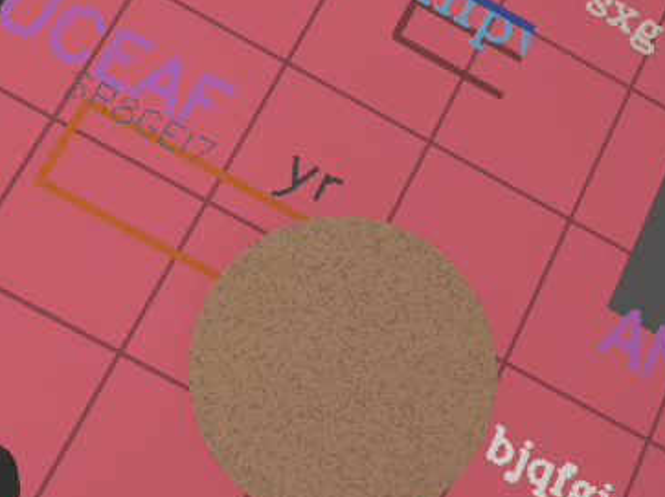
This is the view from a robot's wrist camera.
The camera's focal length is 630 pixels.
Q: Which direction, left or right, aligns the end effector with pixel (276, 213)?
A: left
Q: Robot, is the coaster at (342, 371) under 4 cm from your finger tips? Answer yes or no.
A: no
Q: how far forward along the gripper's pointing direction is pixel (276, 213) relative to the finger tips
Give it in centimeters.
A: 12.4 cm
